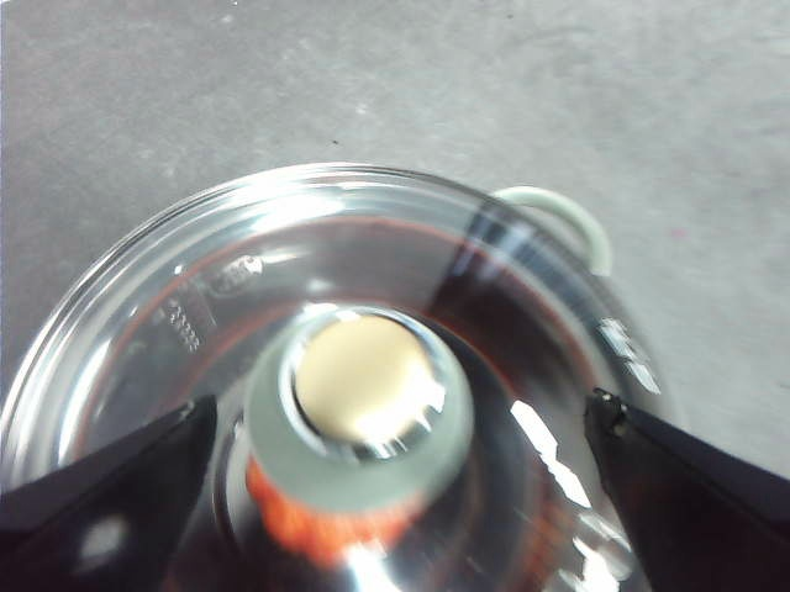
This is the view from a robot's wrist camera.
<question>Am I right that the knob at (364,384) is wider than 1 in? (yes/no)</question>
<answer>yes</answer>
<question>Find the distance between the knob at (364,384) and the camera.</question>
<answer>16.0 cm</answer>
